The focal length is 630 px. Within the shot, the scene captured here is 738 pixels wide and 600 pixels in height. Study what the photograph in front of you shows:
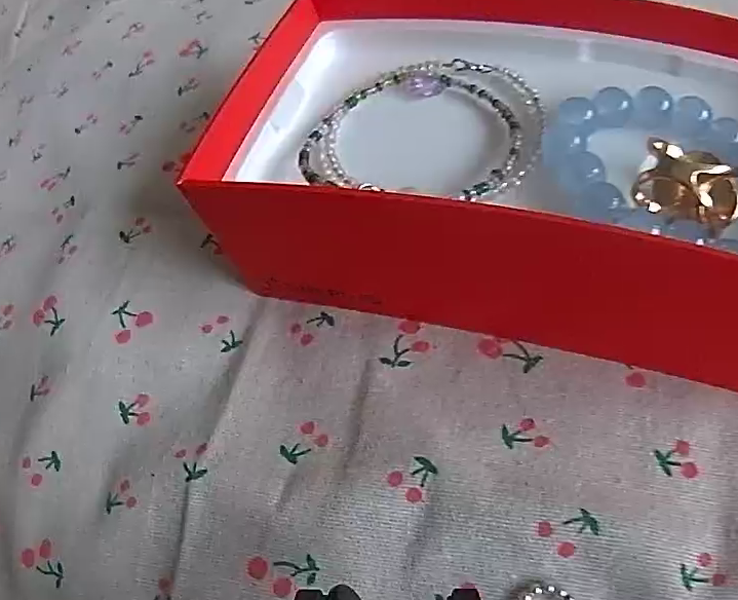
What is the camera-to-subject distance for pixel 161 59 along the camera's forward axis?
29.3cm

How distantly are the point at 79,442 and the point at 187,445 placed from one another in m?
0.040

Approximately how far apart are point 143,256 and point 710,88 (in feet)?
0.634

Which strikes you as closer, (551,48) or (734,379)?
(734,379)

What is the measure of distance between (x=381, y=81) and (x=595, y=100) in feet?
0.211

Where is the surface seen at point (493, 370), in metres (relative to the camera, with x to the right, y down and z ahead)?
(0.034, 0.019, 0.170)

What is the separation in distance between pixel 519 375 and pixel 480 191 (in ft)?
0.166

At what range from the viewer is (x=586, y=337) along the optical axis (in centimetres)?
15.8

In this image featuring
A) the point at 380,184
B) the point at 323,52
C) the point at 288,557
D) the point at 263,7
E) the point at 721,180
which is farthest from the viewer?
the point at 263,7

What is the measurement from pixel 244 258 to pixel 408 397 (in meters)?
0.063

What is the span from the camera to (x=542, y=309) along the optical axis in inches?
6.15

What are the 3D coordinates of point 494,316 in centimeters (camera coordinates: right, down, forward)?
(3.3, 0.4, 16.8)

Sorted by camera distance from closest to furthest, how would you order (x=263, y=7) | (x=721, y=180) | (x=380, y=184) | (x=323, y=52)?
(x=721, y=180), (x=380, y=184), (x=323, y=52), (x=263, y=7)

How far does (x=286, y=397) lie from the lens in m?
0.179

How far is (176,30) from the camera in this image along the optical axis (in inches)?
11.97

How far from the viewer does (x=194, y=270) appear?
212mm

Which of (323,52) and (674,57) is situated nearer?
(674,57)

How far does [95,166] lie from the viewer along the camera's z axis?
0.260m

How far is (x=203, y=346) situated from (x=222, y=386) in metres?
0.017

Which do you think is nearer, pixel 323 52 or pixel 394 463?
pixel 394 463

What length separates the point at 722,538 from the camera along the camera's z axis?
127 millimetres

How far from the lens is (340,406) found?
0.568ft

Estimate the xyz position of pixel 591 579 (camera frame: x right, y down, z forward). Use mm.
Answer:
(52, 63, 130)
